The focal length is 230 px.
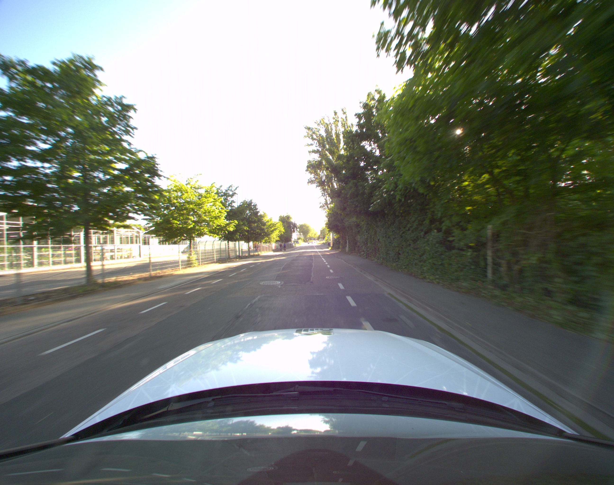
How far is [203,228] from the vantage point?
14132 millimetres

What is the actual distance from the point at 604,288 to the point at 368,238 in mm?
15008

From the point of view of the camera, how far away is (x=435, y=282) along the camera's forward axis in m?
7.22

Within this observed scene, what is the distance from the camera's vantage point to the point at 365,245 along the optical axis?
19395 millimetres

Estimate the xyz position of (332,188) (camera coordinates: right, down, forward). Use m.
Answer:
(1.29, -3.17, 14.11)

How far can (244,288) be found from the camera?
7635 mm

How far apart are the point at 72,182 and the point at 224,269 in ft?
27.5

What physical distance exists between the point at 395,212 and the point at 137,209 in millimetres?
11232

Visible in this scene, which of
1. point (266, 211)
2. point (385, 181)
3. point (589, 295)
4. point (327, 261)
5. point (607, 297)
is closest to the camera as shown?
point (607, 297)

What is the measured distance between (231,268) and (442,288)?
41.1 ft

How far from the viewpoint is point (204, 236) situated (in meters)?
18.2

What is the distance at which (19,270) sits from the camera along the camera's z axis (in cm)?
627

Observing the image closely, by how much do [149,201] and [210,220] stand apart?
8.26 meters

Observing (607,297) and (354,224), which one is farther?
(354,224)

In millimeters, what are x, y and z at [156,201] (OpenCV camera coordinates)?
(-6371, -1600, 9448)

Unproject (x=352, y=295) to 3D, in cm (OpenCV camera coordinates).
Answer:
(115, 148, 634)

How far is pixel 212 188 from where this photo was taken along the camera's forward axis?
1583 centimetres

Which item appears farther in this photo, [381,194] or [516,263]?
[381,194]

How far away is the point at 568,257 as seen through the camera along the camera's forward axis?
13.0 feet

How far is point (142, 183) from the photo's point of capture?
9.15 meters

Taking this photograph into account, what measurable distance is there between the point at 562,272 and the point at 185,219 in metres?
16.3

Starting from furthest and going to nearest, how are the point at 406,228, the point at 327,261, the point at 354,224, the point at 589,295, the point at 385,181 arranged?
the point at 354,224 → the point at 327,261 → the point at 406,228 → the point at 385,181 → the point at 589,295
